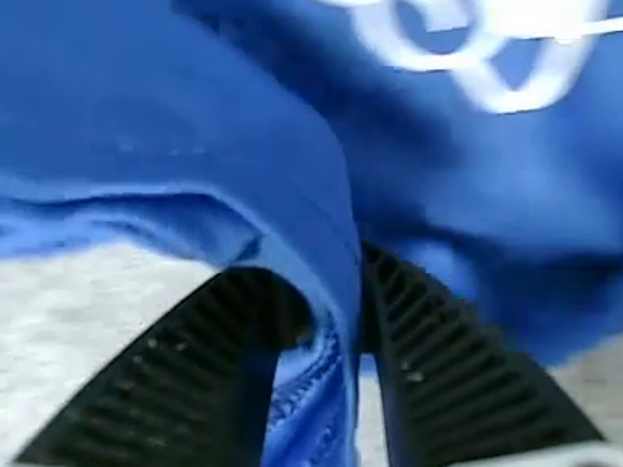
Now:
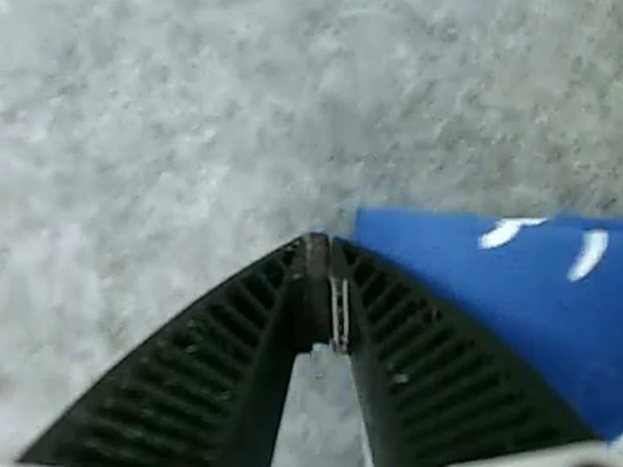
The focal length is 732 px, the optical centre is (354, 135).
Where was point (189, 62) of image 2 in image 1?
out of view
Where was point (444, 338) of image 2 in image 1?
on the gripper
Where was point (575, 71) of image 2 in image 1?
out of view
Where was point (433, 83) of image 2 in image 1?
out of view
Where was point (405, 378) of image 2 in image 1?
on the gripper
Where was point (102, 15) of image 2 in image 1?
out of view
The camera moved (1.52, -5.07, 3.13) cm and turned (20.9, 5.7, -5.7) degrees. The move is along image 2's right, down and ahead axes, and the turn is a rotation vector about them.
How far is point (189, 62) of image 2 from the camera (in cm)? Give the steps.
Same point in image 1: out of view, so can't triangulate
Estimated depth ≈ 12.2 cm
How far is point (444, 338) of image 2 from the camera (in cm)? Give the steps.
Same point in image 1: it moves with the camera, so can't triangulate
Estimated depth ≈ 10.2 cm
